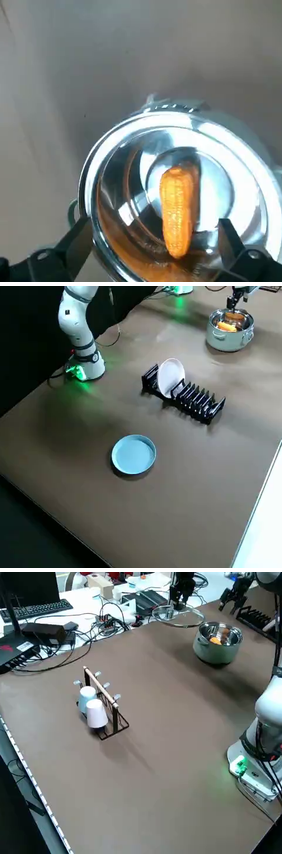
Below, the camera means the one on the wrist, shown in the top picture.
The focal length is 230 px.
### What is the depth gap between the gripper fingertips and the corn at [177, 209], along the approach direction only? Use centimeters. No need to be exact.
I'd say 13cm.

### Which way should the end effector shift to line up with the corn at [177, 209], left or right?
Right.

